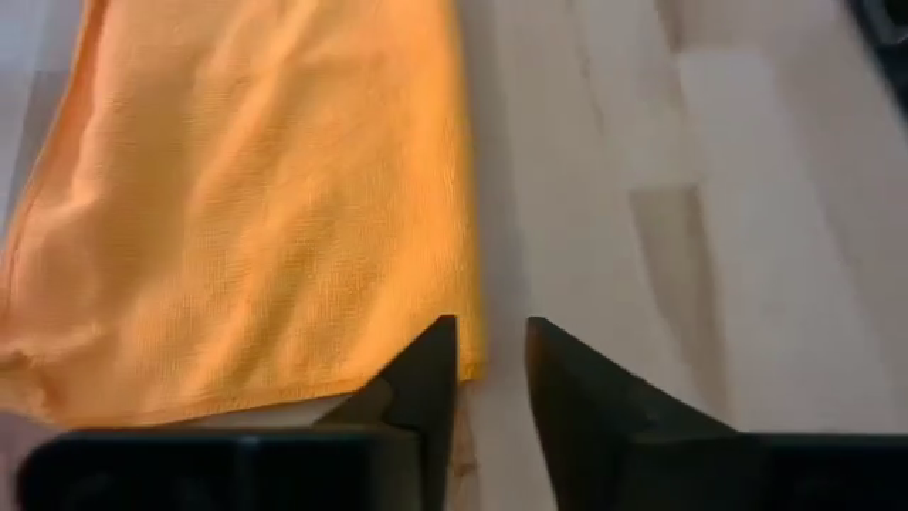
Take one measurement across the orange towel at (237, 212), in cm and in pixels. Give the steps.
Real size ≈ 20.2 cm
Edges: (17, 212), (471, 212)
Apparent size = 471 − 17 = 454 px
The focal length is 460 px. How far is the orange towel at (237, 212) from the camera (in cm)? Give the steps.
Depth = focal length × real size ÷ apparent size = 460 × 20.2 ÷ 454 = 20.5 cm
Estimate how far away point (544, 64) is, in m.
0.23
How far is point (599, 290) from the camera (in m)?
0.19
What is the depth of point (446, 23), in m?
0.24
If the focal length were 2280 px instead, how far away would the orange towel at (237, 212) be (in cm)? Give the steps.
Depth = focal length × real size ÷ apparent size = 2280 × 20.2 ÷ 454 = 101.4 cm
